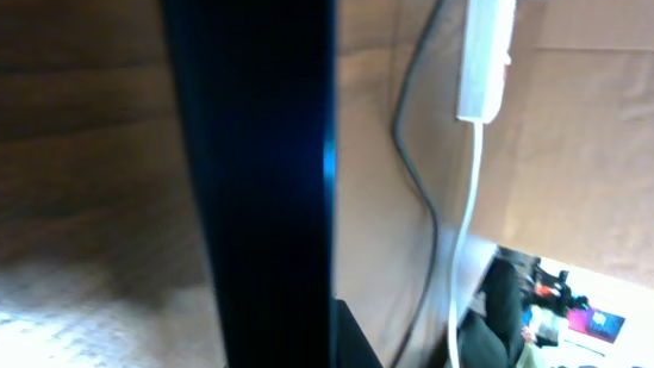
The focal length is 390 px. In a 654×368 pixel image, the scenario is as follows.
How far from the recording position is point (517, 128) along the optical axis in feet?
2.252

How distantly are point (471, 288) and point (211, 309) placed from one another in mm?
608

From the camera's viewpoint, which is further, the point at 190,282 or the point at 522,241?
the point at 522,241

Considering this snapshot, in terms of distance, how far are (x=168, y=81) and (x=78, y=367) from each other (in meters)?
0.082

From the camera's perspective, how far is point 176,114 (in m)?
0.110

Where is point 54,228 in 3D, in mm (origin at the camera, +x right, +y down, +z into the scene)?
(-65, 10, 88)

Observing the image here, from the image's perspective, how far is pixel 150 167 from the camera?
0.106 metres

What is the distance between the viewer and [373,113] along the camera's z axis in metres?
0.216

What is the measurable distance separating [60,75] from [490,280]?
226.2cm

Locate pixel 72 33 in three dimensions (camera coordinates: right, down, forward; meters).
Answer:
(-0.057, -0.033, 0.083)

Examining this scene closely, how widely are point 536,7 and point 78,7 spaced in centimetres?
64.4

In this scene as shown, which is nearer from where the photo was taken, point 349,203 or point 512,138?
point 349,203

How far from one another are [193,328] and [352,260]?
0.386 ft

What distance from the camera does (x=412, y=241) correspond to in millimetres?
327

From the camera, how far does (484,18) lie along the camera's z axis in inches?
11.71

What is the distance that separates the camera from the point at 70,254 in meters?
0.093

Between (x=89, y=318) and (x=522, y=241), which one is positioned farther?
(x=522, y=241)

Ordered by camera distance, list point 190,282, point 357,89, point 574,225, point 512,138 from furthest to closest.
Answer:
1. point 574,225
2. point 512,138
3. point 357,89
4. point 190,282

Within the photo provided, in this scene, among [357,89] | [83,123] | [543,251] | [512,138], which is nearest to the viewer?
[83,123]

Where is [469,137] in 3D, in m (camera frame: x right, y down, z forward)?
(0.149, -0.049, 0.411)

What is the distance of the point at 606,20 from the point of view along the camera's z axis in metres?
0.618

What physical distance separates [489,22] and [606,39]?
47.3 centimetres

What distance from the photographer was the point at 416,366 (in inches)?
17.52
